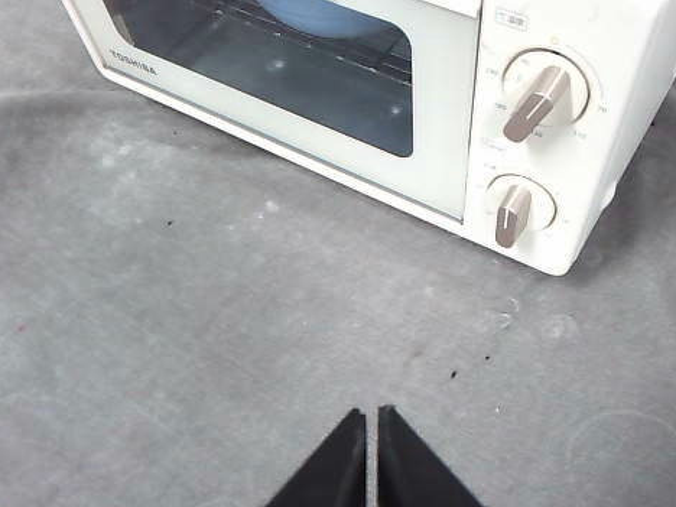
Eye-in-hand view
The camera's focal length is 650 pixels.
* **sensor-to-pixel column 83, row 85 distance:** 533 mm
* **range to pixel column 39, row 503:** 348 mm
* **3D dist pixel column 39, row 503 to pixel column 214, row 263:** 165 mm
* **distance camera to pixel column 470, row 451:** 339 mm
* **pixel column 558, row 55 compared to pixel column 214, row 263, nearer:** Pixel column 558, row 55
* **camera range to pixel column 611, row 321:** 372 mm
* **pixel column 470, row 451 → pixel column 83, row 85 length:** 410 mm
